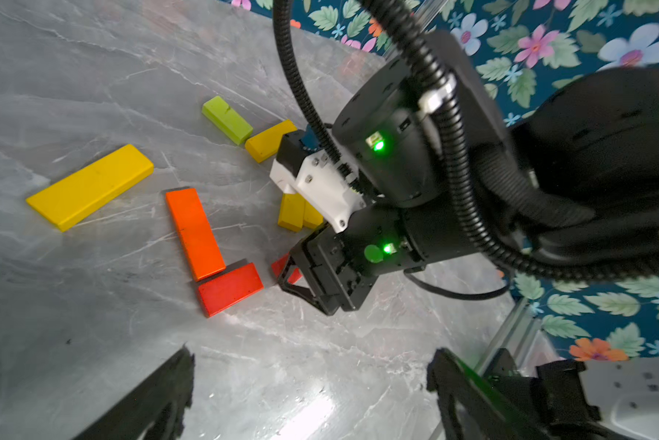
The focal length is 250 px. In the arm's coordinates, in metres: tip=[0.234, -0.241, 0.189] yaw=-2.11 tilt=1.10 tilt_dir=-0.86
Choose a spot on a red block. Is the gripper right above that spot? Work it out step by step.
Red block: at (238, 285)
Spot straight below the gripper: (217, 371)
Gap right in the picture ~ 0.004 m
Gap up in the picture ~ 0.071 m
Picture right, in the arm's axes = (cos(yaw), sin(yaw)) = (cos(-2.11), sin(-2.11)) = (-0.513, -0.858)
Picture up, in the arm's axes = (-sin(yaw), cos(yaw)) = (0.858, -0.513)
Move = gap right * picture right + gap up * picture up = 0.004 * (-0.513, -0.858) + 0.071 * (0.858, -0.513) = (0.059, -0.040) m
Goal = tip + move = (0.234, -0.241) + (0.059, -0.040) = (0.293, -0.281) m
Length of the move = sqrt(0.059**2 + (-0.040)**2) = 0.071 m
Lined up (within 0.02 m)? 0.071 >= 0.02, so no
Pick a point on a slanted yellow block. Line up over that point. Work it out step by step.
Slanted yellow block: at (262, 145)
Spot straight below the gripper: (217, 371)
Gap right in the picture ~ 0.006 m
Gap up in the picture ~ 0.252 m
Picture right, in the arm's axes = (cos(yaw), sin(yaw)) = (cos(-2.11), sin(-2.11)) = (-0.513, -0.858)
Picture up, in the arm's axes = (-sin(yaw), cos(yaw)) = (0.858, -0.513)
Move = gap right * picture right + gap up * picture up = 0.006 * (-0.513, -0.858) + 0.252 * (0.858, -0.513) = (0.213, -0.134) m
Goal = tip + move = (0.234, -0.241) + (0.213, -0.134) = (0.447, -0.375) m
Length of the move = sqrt(0.213**2 + (-0.134)**2) = 0.252 m
Lined up before moving (within 0.02 m)? 0.252 >= 0.02, so no
